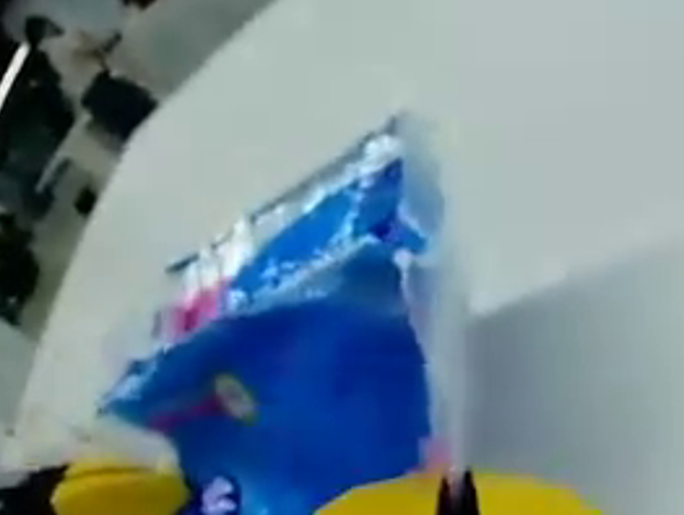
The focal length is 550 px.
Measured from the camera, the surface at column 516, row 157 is 23 cm away.
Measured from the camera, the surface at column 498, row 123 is 25 cm away.
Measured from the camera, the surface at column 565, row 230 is 19 cm away.
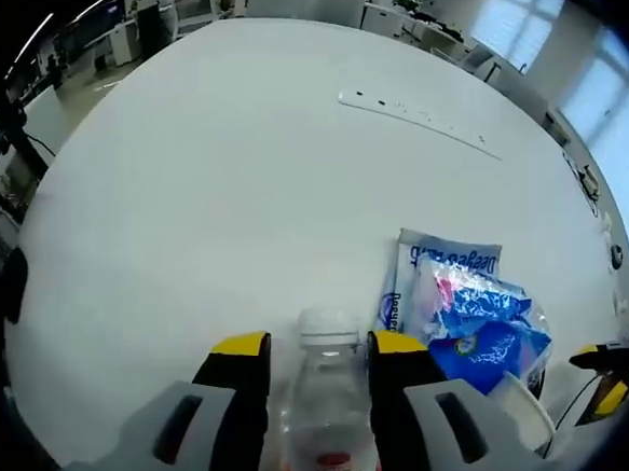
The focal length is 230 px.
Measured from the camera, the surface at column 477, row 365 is 11 cm away.
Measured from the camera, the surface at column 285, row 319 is 14 cm away.
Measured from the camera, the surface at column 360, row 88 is 29 cm away.
